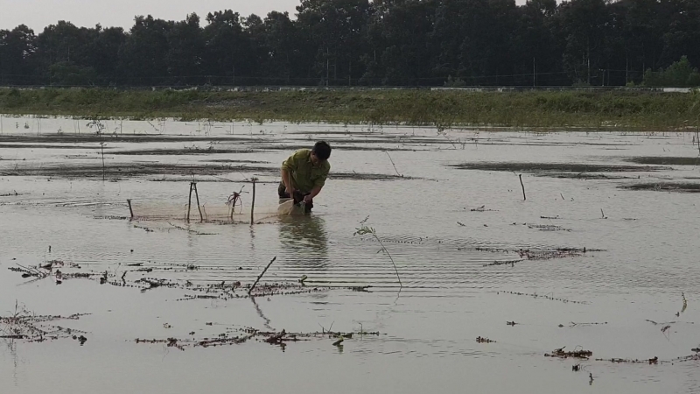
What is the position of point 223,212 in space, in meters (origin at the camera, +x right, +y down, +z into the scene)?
(-1.45, 0.18, 24.97)

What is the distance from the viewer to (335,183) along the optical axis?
34062mm

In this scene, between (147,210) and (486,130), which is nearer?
(147,210)

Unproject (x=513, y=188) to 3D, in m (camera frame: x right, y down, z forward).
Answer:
(2.48, -0.13, 33.09)

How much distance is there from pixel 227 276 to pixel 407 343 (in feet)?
13.8

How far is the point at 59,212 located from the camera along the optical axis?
25.5 metres

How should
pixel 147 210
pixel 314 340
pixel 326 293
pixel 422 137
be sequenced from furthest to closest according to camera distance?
pixel 422 137, pixel 147 210, pixel 326 293, pixel 314 340

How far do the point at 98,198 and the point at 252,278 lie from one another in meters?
11.9

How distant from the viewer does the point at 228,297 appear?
15.6 meters

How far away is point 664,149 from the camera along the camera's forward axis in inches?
2163

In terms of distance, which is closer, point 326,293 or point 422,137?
point 326,293

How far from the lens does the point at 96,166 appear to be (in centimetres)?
3975

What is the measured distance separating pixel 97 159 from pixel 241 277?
88.4ft

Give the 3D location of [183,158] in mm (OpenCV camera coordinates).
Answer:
(-3466, -791, 45187)

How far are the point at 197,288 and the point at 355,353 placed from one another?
11.8 ft

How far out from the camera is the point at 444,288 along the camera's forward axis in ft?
54.7

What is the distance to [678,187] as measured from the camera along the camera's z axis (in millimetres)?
33781

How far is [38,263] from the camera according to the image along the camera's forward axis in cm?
1817

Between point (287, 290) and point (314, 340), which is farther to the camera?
point (287, 290)

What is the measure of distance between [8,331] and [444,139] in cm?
5044

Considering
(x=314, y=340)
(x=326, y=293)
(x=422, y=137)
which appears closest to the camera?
(x=314, y=340)

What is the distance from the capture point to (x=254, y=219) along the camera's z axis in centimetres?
2455

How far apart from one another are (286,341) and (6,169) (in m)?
25.3
